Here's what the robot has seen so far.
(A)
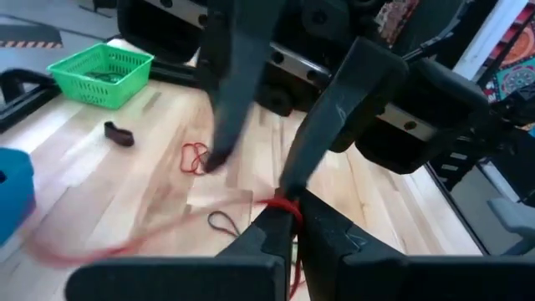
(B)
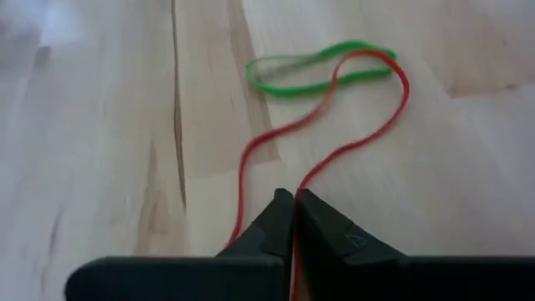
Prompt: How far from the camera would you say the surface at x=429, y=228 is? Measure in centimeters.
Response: 10.3 centimeters

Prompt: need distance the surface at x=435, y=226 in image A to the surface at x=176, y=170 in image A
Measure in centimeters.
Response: 41.6 centimeters

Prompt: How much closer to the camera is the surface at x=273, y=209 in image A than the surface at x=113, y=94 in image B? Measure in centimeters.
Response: 5.9 centimeters

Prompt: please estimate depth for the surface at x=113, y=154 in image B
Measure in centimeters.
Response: 12.7 centimeters

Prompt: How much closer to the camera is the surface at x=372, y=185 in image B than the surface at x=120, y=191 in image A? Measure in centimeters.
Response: 23.5 centimeters

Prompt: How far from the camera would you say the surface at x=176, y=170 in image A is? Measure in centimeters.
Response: 39.7 centimeters

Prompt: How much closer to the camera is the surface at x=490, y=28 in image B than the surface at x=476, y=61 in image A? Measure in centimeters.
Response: 292.3 centimeters

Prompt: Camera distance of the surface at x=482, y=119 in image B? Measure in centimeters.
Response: 12.2 centimeters

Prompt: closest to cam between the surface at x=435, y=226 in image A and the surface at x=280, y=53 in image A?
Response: the surface at x=280, y=53 in image A

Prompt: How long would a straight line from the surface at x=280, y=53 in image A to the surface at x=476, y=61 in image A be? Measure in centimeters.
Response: 389.5 centimeters

